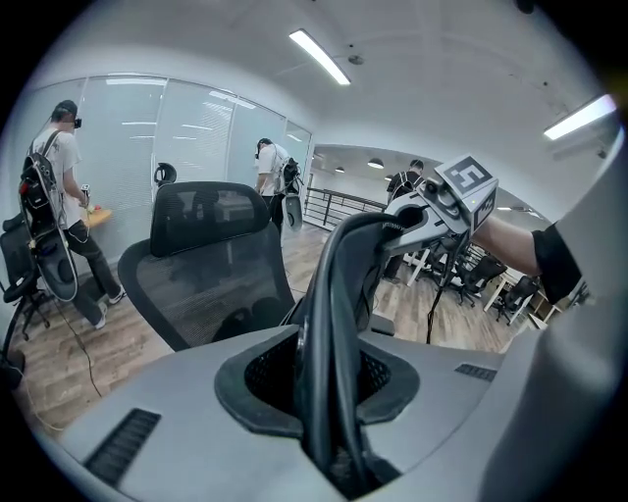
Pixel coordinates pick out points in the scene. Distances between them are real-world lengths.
**How far are the point at (x=301, y=163) and the point at (x=309, y=176) from each other?**
2.3 feet

**Quick one: the point at (x=204, y=151) or the point at (x=298, y=145), which is farther out from the camera?**
the point at (x=298, y=145)

**The point at (x=309, y=176) — depth?**
13.4 feet

